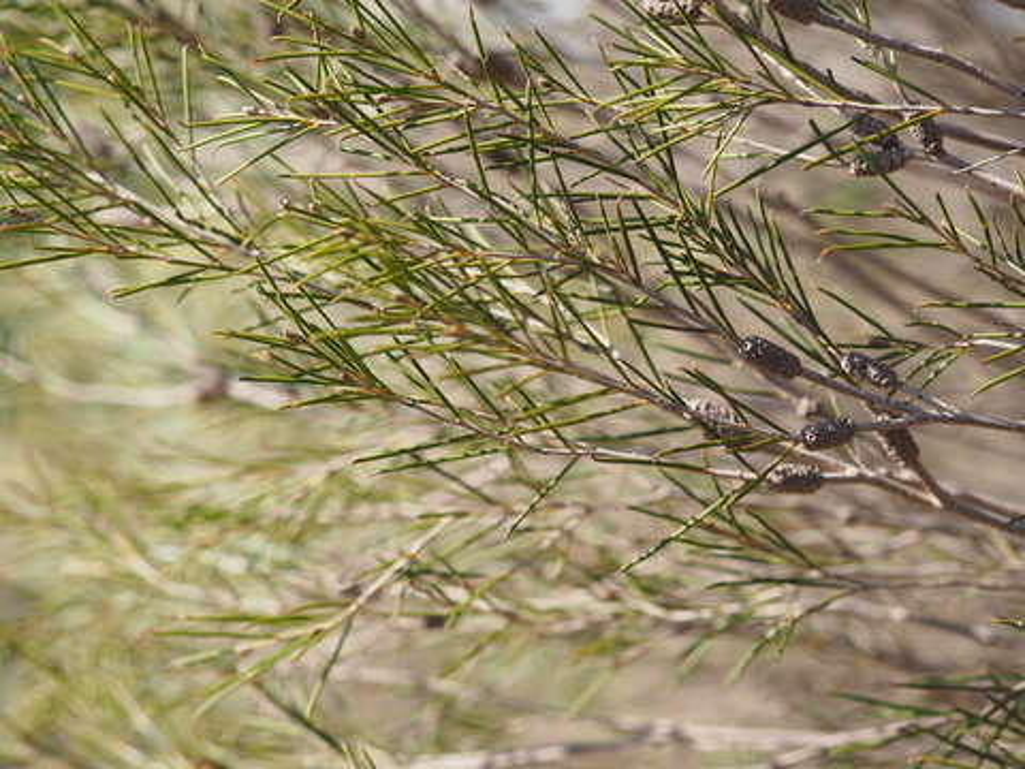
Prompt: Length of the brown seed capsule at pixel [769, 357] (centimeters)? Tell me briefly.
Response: Maybe 1.4 cm.

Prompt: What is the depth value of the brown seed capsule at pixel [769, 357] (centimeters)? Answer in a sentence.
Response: I'd say 34.6 cm.

